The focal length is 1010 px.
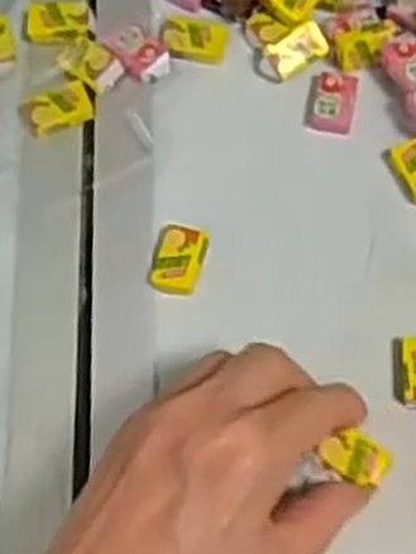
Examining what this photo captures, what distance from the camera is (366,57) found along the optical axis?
0.43 meters

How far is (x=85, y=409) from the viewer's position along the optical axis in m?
0.39

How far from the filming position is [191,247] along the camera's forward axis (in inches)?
15.91

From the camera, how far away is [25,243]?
1.394 feet

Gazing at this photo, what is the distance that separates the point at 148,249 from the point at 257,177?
5.5 centimetres

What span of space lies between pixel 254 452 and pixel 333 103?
0.579ft

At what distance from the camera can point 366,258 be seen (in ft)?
1.33

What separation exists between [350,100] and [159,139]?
8.2cm

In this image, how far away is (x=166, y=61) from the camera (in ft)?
1.44

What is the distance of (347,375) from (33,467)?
0.405 feet

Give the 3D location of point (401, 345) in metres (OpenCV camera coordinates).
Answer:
(0.074, 0.026, 0.379)

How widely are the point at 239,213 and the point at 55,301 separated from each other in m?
0.08

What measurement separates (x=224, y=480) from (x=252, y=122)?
7.23 inches

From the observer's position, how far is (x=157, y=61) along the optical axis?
440 mm

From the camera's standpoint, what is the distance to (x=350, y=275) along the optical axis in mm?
403

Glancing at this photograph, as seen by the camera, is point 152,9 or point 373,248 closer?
point 373,248

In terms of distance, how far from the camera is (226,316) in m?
0.40

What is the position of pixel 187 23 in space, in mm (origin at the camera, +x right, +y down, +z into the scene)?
(-9, -112, 449)

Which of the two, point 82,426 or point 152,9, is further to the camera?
point 152,9

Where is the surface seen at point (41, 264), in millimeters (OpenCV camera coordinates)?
(-67, -5, 420)
